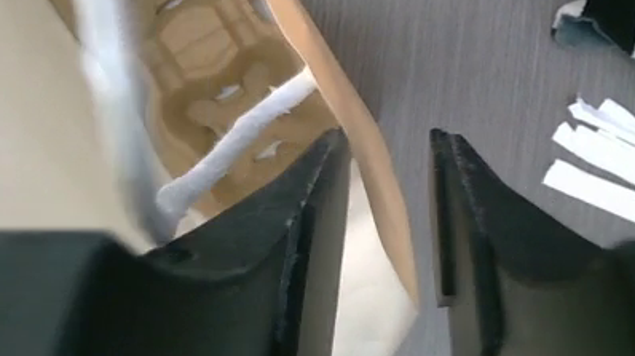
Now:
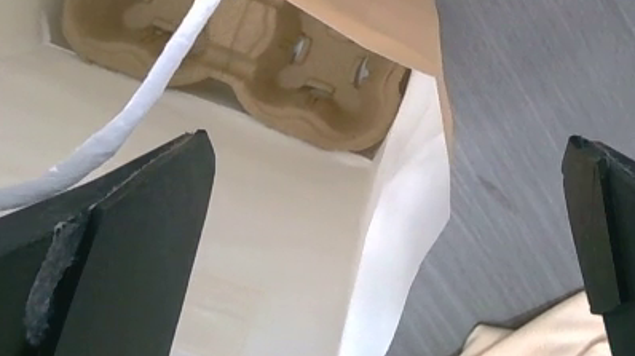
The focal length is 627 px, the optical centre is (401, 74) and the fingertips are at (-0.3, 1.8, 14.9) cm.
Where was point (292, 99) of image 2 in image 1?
[192, 135]
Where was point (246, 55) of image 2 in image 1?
[182, 70]
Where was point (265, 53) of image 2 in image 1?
[199, 80]
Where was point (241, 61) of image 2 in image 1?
[173, 72]
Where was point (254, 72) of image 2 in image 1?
[176, 90]
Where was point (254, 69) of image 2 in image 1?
[178, 87]
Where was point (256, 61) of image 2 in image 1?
[185, 81]
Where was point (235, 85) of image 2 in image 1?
[152, 91]
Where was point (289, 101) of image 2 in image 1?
[188, 135]
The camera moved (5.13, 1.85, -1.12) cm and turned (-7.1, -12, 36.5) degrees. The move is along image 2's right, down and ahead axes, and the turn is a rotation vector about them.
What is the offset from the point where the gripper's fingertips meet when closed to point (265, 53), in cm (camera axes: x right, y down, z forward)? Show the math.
Match in image 1: (199, 80)
Lens distortion: small
Corrected for the turn = (199, 80) rotated by (7.1, 12, -36.5) degrees = (346, 83)
Parallax in x = 346 - 265 = 81 px
Pixels from centre = 346 - 401 = -55 px
Depth = (focal length * move right - pixels from centre * move ahead) / parallax = (627 * 5.13 - (-55) * (-1.12)) / 81 = (3216.51 - 61.6) / 81 = 3154.91 / 81 = 38.9 cm
Right of the camera = (x - centre x) * depth / focal length = (265 - 401) * 38.9 / 627 = -8.4 cm
Down from the camera = (y - centre y) * depth / focal length = (53 - 74) * 38.9 / 627 = -1.3 cm
Offset = (right, down, depth) - fingertips = (-8.4, -1.3, 38.9) - (-0.3, 1.8, 14.9) = (-8.1, -3.1, 24.0) cm
If I closed now, would that point be between the fingertips? no
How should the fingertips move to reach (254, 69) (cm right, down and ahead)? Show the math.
Match in image 1: (178, 87)
Lens distortion: small
Corrected for the turn = (178, 87) rotated by (7.1, 12, -36.5) degrees = (335, 99)
Parallax in x = 335 - 254 = 81 px
Pixels from centre = 335 - 401 = -66 px
Depth = (focal length * move right - pixels from centre * move ahead) / parallax = (627 * 5.13 - (-66) * (-1.12)) / 81 = (3216.51 - 73.92) / 81 = 3142.59 / 81 = 38.8 cm
Right of the camera = (x - centre x) * depth / focal length = (254 - 401) * 38.8 / 627 = -9.1 cm
Down from the camera = (y - centre y) * depth / focal length = (69 - 74) * 38.8 / 627 = -0.3 cm
Offset = (right, down, depth) - fingertips = (-9.1, -0.3, 38.8) - (-0.3, 1.8, 14.9) = (-8.8, -2.1, 23.9) cm
If I closed now, would that point be between the fingertips? no
